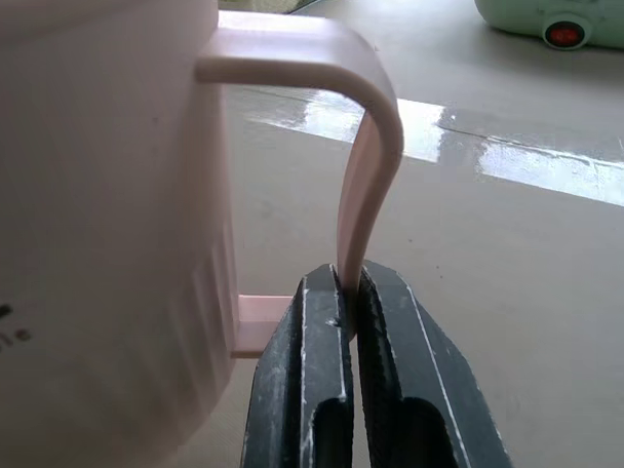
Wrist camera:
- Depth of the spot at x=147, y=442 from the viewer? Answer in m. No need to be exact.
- 0.10 m
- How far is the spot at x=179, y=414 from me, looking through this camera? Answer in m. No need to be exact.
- 0.10 m
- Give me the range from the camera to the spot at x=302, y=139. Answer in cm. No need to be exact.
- 24 cm
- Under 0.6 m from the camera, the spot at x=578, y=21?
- yes
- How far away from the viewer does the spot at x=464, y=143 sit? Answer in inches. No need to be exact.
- 9 in
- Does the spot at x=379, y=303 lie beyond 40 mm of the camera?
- yes
